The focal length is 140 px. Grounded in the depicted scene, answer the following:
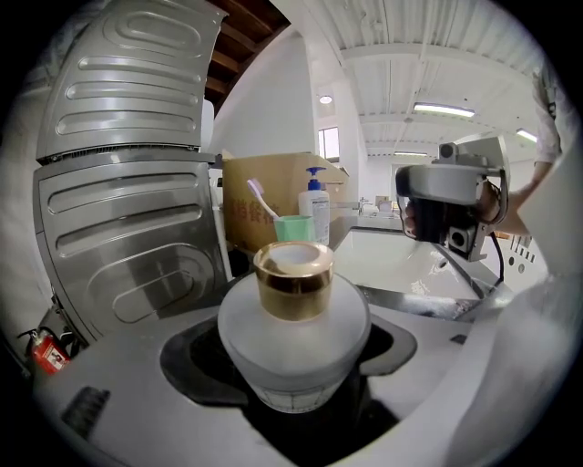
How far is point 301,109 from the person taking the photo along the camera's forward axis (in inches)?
35.49

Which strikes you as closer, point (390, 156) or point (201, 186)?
point (201, 186)

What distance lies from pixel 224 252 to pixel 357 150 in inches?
72.83

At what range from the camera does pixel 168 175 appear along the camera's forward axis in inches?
11.27

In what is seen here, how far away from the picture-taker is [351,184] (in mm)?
1645

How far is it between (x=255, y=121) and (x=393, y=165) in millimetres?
6473

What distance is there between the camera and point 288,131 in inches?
39.68

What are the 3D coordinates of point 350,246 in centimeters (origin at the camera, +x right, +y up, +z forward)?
(17.1, -4.0, 38.7)

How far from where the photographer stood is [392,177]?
5.14 m

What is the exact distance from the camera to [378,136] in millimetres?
3492

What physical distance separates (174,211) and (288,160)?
15.89 inches

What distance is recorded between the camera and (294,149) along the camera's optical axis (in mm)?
1029

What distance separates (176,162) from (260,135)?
1121 mm

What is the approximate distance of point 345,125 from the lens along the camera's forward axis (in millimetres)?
1461

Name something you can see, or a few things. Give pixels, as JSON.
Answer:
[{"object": "upright frosted bottle", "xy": [293, 342]}]

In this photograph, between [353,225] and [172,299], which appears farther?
[353,225]

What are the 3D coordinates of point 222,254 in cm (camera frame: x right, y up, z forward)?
(-25.9, -8.1, 47.5)

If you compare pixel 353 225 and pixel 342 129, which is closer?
pixel 353 225
